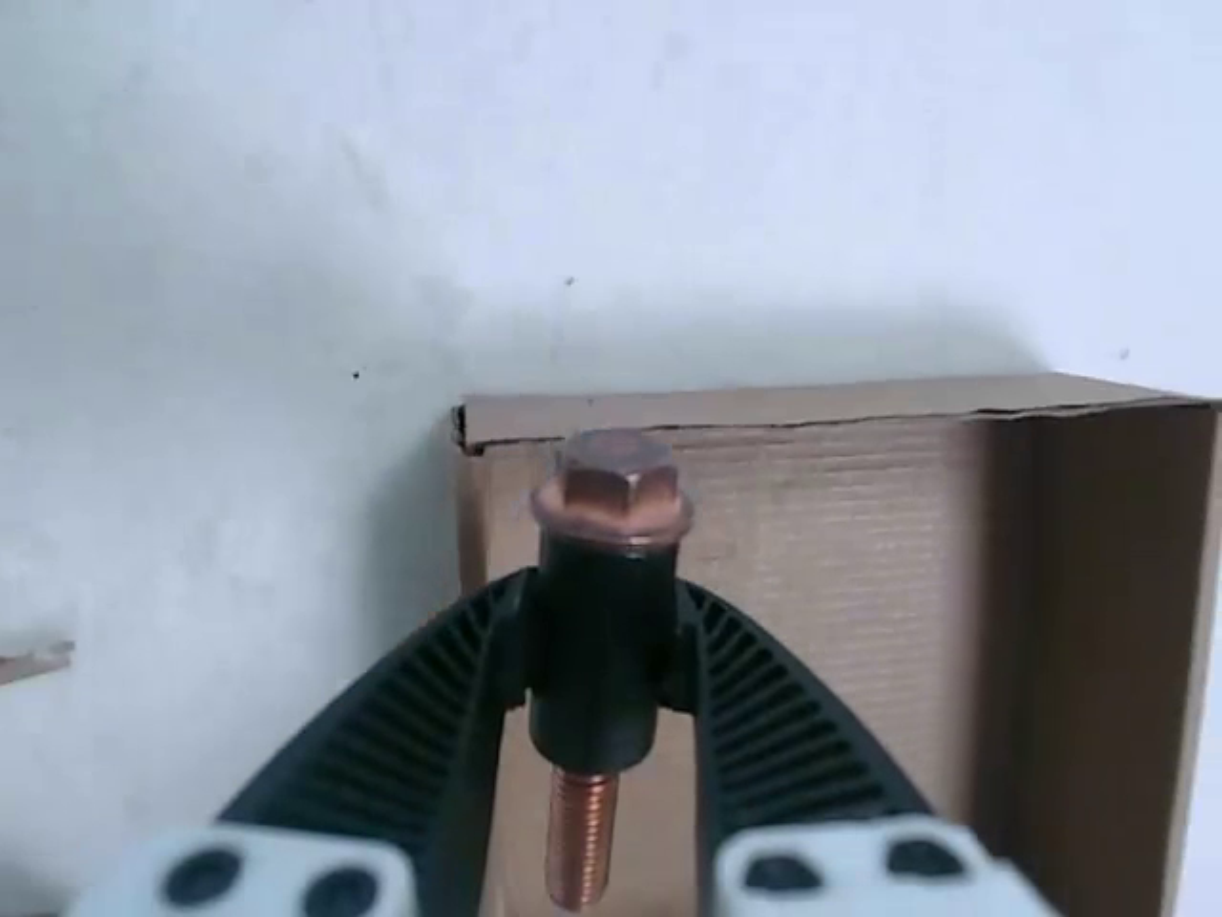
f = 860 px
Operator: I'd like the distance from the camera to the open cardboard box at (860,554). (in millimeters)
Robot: Approximately 217 mm.
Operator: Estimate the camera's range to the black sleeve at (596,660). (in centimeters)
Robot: I'd say 11.9 cm.
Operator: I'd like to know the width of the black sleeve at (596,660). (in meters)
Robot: I'd say 0.020 m.
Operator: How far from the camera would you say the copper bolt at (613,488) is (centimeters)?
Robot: Its depth is about 11.0 cm.
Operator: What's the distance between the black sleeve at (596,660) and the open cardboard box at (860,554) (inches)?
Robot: roughly 4.6 in
